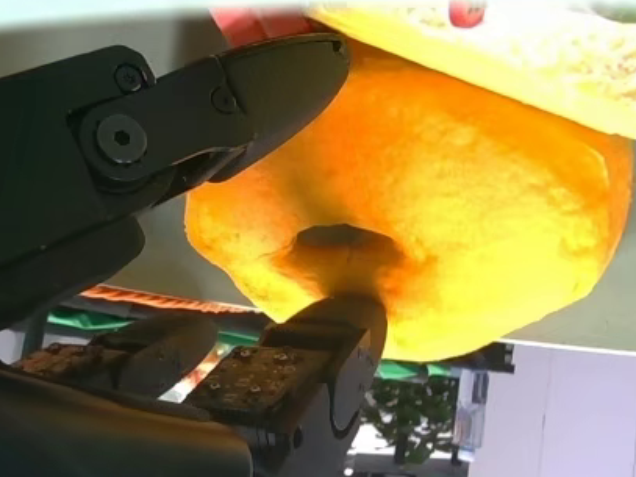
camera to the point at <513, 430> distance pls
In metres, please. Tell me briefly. I'd say 2.57 meters.
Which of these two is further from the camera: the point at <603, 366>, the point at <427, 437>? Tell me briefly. The point at <427, 437> lies farther out.
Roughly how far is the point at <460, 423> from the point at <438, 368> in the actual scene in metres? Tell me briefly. Looks like 0.12 meters.
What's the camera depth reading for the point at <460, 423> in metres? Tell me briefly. Maybe 1.18 meters.
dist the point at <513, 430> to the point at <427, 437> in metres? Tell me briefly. Best guess: 2.12 meters.
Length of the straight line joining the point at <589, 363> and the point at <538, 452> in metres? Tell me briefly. Around 0.41 meters.
